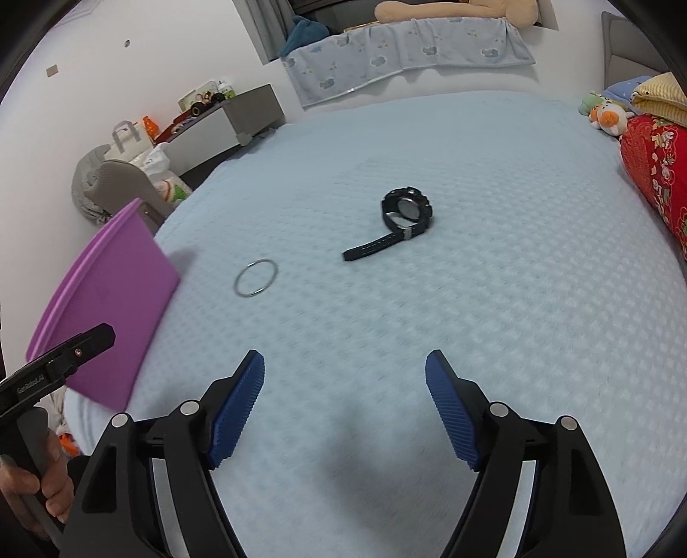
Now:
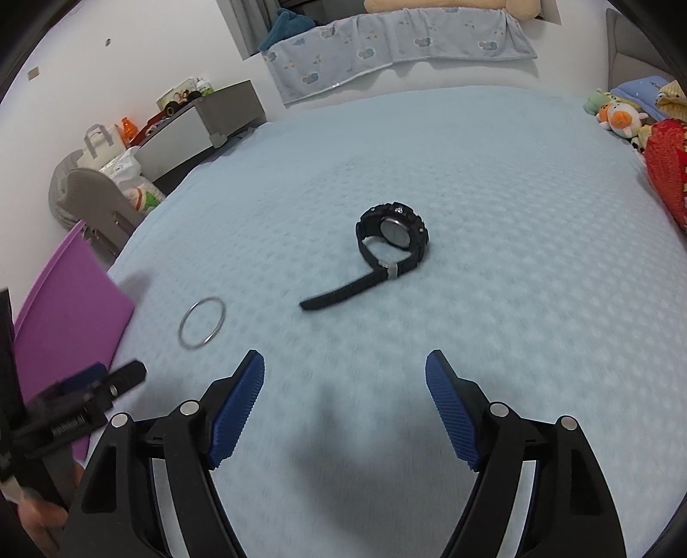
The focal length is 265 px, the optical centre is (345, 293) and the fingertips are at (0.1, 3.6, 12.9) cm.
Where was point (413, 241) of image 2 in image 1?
[422, 214]
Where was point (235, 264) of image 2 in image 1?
[281, 235]
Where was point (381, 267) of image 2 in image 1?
[399, 229]
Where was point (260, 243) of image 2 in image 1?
[302, 220]
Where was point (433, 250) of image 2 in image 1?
[436, 221]
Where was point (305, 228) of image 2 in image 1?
[339, 208]
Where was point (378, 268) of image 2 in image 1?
[397, 230]
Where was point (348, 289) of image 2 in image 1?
[376, 245]
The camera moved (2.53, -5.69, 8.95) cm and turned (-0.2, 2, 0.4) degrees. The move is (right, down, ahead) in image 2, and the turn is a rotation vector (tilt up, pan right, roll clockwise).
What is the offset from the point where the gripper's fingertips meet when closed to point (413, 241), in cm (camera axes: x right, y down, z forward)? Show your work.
Match in image 1: (422, 214)
Lens distortion: too large to triangulate
Depth ≈ 23.4 cm
Right of the camera ≈ 6.3 cm
Down from the camera ≈ -4.7 cm
Offset = (right, down, depth) - fingertips = (6.3, -4.7, 23.4) - (0.1, 3.6, 12.9) = (6.2, -8.3, 10.5) cm
Would the fingertips close on that exact spot? no
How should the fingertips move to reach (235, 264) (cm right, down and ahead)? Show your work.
Match in image 1: (281, 235)
Lens distortion: too large to triangulate
Depth ≈ 32.6 cm
Right of the camera ≈ -14.5 cm
Down from the camera ≈ -3.8 cm
Offset = (right, down, depth) - fingertips = (-14.5, -3.8, 32.6) - (0.1, 3.6, 12.9) = (-14.6, -7.4, 19.7) cm
Would the fingertips close on that exact spot? no
